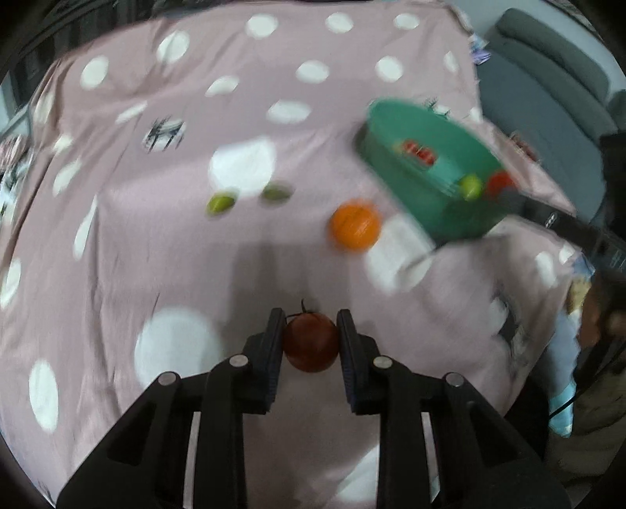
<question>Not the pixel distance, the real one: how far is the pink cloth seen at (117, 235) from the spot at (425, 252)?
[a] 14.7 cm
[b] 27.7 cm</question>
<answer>[b]</answer>
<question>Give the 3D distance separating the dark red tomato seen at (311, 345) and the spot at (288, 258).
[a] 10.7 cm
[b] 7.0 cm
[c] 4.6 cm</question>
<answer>[a]</answer>
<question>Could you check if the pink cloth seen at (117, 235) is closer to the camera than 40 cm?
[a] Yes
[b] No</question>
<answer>[a]</answer>
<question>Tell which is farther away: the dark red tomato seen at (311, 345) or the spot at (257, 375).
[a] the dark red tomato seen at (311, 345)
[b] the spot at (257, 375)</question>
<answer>[a]</answer>
